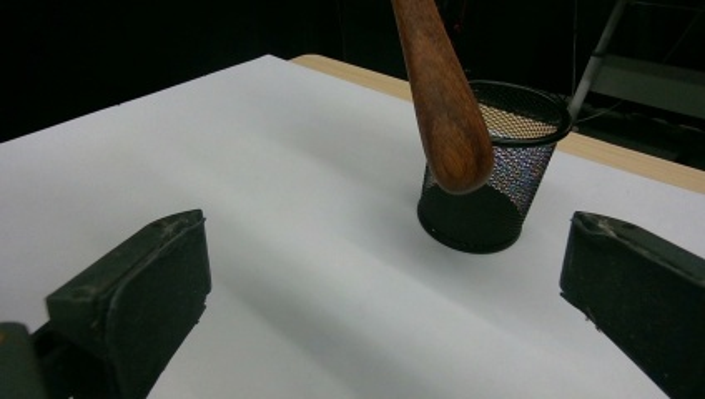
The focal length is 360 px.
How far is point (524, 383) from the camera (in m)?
0.20
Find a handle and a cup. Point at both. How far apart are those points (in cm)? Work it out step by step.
Handle: at (456, 142), depth ≈ 14.7 cm
Cup: at (473, 220), depth ≈ 25.1 cm
Gap in the image plane ≈ 5.6 cm
Depth gap = 25.1 - 14.7 = 10.4 cm
Straight-line distance = √(gap in the image plane² + depth gap²) = √(5.6² + 10.4²) = 11.8 cm
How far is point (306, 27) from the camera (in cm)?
129.7
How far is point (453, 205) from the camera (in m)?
0.25
